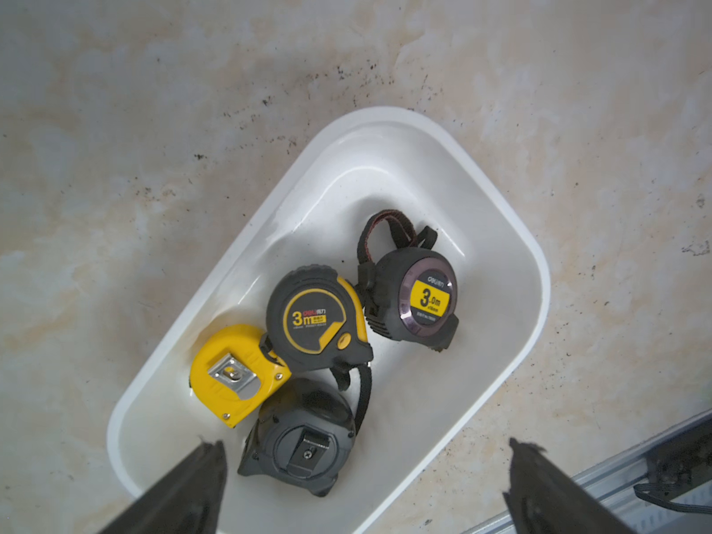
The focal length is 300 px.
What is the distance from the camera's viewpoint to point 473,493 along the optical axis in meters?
0.279

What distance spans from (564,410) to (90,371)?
389 millimetres

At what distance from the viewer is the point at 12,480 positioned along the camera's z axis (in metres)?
0.206

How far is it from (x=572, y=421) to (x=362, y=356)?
0.774 feet

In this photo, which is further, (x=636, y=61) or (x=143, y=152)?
(x=636, y=61)

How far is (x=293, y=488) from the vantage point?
0.218m

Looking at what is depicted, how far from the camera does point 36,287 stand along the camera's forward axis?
184mm

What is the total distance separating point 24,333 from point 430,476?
323 millimetres

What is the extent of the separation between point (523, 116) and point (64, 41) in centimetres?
27.2

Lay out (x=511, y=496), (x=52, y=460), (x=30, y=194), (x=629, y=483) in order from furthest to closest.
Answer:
(x=629, y=483), (x=52, y=460), (x=30, y=194), (x=511, y=496)

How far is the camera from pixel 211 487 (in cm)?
8.7

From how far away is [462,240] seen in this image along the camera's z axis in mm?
217

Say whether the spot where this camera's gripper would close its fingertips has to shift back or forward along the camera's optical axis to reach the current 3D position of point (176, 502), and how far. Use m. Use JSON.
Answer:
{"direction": "back", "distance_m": 0.022}

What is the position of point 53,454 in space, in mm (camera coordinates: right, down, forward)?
(-218, 126, 207)

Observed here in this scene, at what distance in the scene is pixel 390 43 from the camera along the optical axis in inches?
7.39

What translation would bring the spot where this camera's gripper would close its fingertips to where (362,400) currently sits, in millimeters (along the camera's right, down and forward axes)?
(5, 44, 140)

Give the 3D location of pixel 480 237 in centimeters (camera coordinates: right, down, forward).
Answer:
(8.2, -1.7, 19.7)

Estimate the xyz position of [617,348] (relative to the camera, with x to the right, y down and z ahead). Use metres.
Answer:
(0.237, 0.069, 0.267)

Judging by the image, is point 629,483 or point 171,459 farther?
point 629,483

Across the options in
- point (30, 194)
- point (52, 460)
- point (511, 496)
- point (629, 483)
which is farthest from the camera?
point (629, 483)

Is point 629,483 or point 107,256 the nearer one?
point 107,256

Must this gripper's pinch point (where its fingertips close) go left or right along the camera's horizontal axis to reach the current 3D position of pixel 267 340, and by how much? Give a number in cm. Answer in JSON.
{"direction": "left", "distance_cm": 5.5}

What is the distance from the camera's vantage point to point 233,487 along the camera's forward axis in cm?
20.3

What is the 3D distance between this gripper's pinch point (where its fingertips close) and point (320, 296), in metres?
0.096

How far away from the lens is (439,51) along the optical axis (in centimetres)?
19.3

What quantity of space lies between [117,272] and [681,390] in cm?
50.1

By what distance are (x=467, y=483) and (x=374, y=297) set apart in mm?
219
